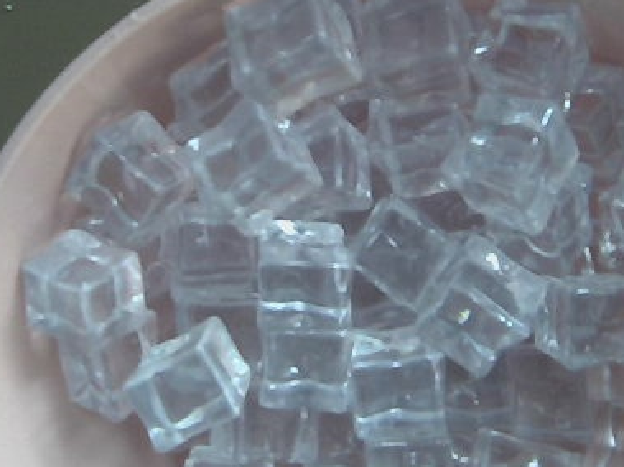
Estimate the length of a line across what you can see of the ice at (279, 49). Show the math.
Actual size ≈ 2.9 cm
Opposite edges: (231, 71), (346, 19)
Apparent size = √((346 − 231)² + (71 − 19)²) = 126 px
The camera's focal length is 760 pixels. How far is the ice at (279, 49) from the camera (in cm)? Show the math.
Depth = focal length × actual size ÷ apparent size = 760 × 2.9 ÷ 126 = 17.5 cm
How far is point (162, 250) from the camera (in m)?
0.20
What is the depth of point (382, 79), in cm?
18.0
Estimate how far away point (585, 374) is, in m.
0.20
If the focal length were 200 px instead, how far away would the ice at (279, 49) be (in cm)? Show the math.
Depth = focal length × actual size ÷ apparent size = 200 × 2.9 ÷ 126 = 4.6 cm
